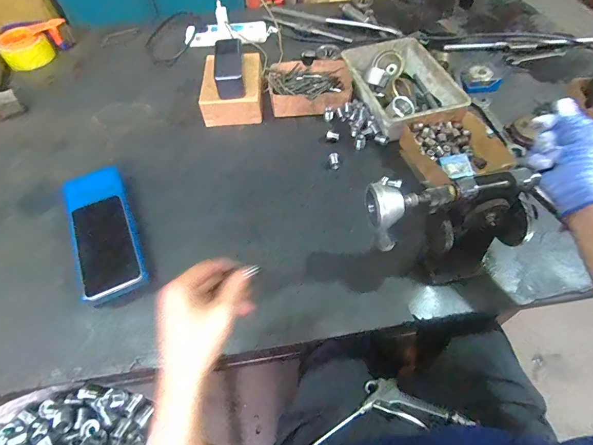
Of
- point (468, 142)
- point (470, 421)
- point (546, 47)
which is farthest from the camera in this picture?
point (546, 47)

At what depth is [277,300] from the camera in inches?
19.48

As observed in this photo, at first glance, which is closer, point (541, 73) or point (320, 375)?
point (320, 375)

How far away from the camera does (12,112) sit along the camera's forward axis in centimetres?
74.3

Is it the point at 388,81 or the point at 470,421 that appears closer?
the point at 470,421

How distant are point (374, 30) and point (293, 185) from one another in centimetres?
58.5

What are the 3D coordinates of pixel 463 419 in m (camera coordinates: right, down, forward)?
(0.242, 0.284, 0.492)

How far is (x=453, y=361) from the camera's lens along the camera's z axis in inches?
21.20

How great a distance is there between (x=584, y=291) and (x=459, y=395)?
0.772 feet

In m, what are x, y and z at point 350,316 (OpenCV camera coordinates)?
(0.075, 0.130, 0.475)

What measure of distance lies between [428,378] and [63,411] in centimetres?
51.4

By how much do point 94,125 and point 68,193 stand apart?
23.1cm

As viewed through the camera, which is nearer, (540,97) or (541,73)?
(540,97)

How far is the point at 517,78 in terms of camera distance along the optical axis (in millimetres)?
761

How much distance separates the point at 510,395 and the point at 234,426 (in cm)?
68.8

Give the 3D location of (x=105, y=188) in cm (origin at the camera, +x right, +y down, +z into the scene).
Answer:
(-32.1, -5.7, 57.8)

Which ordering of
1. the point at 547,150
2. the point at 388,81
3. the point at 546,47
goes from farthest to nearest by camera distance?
the point at 546,47, the point at 388,81, the point at 547,150

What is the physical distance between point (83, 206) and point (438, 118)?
0.652m

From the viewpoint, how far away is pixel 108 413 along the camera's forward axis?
17.15 inches

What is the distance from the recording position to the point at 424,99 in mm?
712

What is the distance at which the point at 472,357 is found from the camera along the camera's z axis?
538 millimetres

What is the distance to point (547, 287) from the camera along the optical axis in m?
0.499

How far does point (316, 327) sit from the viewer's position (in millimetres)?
468
